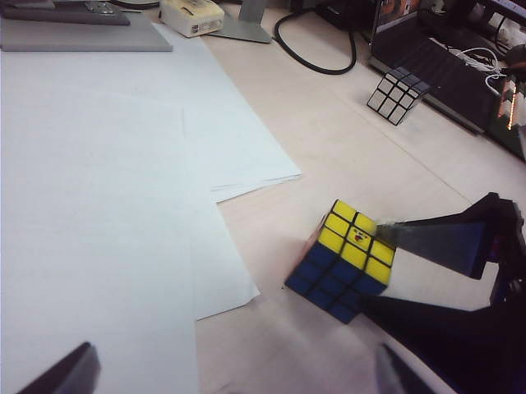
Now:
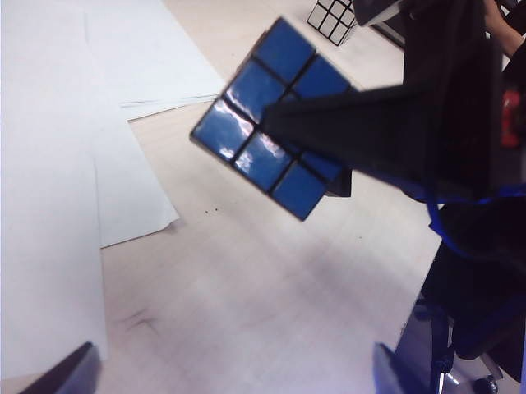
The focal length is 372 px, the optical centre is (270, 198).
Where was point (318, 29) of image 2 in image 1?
[377, 110]
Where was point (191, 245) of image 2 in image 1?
[270, 321]
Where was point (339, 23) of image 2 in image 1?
[398, 106]
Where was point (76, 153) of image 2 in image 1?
[176, 233]
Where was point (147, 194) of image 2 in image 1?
[232, 271]
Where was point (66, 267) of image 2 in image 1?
[168, 337]
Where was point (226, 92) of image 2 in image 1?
moved
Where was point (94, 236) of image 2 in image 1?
[189, 310]
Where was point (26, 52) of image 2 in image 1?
[137, 145]
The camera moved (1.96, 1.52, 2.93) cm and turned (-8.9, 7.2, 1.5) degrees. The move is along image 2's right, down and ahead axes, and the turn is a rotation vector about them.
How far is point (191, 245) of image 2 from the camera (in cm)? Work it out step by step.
Same point in image 1: (270, 321)
Lens distortion: small
With the camera's turn undone = (270, 321) rotated by (8.9, -7.2, -1.5) degrees = (226, 261)
Disparity in x = 226 - 191 = 35 px
Pixels from centre = 226 - 270 = -44 px
Depth = (focal length * move right - pixels from centre * move ahead) / disparity = (372 * 1.96 - (-44) * 2.93) / 35 = (729.12 - (-128.92)) / 35 = 858.04 / 35 = 24.5 cm
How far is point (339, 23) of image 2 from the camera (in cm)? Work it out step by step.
Same point in image 1: (398, 106)
Lens distortion: small
With the camera's turn undone = (398, 106) rotated by (8.9, -7.2, -1.5) degrees = (350, 43)
Disparity in y = 43 - 23 = 20 px
Pixels from centre = 43 - 198 = -155 px
Depth = (focal length * move down - pixels from centre * move ahead) / disparity = (372 * 1.52 - (-155) * 2.93) / 20 = (565.44 - (-454.15)) / 20 = 1019.59 / 20 = 51.0 cm
